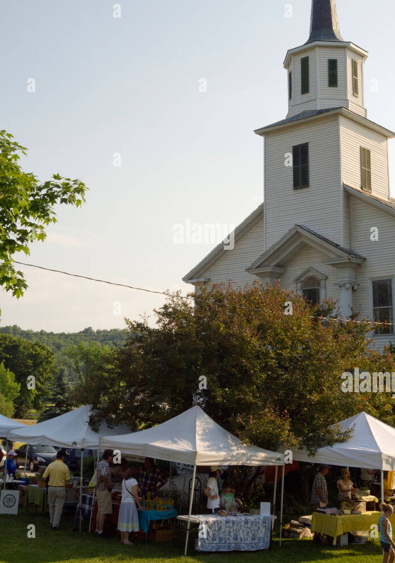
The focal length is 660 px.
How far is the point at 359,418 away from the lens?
16.2m

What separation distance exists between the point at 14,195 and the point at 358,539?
11.5 m

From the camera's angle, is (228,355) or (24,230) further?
(228,355)

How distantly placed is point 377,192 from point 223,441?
56.9 ft

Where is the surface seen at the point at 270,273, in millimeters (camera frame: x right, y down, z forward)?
(3134, -347, 28443)

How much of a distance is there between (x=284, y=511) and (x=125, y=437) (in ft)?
21.5

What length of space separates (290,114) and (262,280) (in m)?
8.02

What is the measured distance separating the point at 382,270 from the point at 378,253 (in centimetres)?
72

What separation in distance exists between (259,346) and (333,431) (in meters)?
2.99

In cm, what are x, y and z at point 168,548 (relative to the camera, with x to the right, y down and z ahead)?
(-63, 593, 1484)

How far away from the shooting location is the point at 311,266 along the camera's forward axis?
2742 cm

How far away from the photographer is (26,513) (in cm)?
1925

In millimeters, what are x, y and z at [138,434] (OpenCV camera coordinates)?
(-1436, 3688, 16097)

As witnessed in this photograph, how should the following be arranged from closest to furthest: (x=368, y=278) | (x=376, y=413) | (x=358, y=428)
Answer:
(x=358, y=428) → (x=376, y=413) → (x=368, y=278)

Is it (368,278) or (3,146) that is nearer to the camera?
(3,146)

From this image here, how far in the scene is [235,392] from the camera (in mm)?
17104

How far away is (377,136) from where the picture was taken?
97.7 ft

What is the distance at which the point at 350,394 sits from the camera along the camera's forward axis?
17.8m

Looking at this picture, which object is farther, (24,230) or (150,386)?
(150,386)

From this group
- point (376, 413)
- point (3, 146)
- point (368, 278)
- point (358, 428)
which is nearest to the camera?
point (3, 146)

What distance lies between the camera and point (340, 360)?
1821 cm

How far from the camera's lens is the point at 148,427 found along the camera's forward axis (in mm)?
21185

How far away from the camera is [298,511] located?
1996 cm
